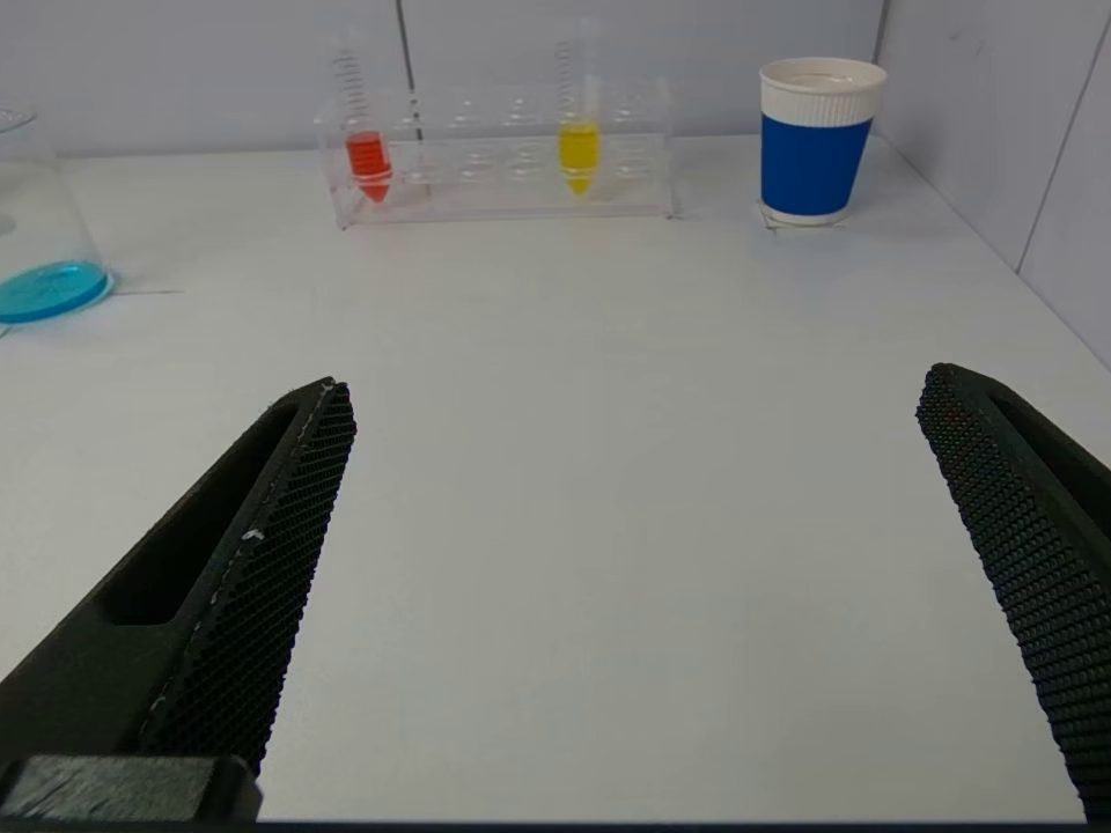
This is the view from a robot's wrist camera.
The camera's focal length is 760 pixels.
### What's the camera's distance to the red-pigment test tube located at (365, 142)?
a. 109.2 cm
b. 50.9 cm
b

### The blue-and-white paper cup located at (822, 90) width?
a. 3.2 cm
b. 1.7 cm
c. 0.8 cm
d. 6.3 cm
d

### Between the blue-and-white paper cup located at (822, 90) and the red-pigment test tube located at (365, 142), what's the distance?
a. 50.7 cm
b. 86.7 cm
c. 29.6 cm
d. 17.3 cm
c

### From the camera, how far is the blue-and-white paper cup located at (822, 90)?
a. 76.9 cm
b. 44.2 cm
b

### Tell me the actual length of the blue-and-white paper cup located at (822, 90).
a. 5.3 cm
b. 10.7 cm
b

